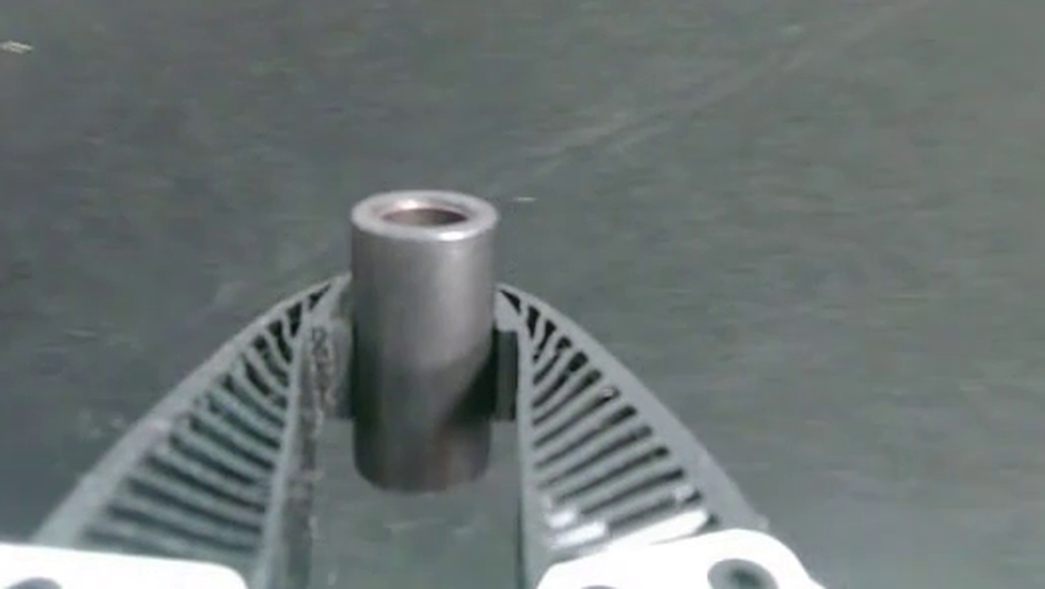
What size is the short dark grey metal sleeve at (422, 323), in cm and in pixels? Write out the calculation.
Physical size ~ 4.1 cm
Opposite edges: (422, 190), (422, 491)
Apparent size = 491 - 190 = 301 px
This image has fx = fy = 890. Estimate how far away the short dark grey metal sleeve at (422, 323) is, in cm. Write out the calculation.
Distance = focal length * physical size / apparent size = 890 * 4.1 / 301 = 12.1 cm
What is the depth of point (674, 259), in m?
0.266
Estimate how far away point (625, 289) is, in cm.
25.9
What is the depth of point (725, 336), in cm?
24.9
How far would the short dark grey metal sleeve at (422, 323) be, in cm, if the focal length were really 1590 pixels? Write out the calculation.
Distance = focal length * physical size / apparent size = 1590 * 4.1 / 301 = 21.7 cm
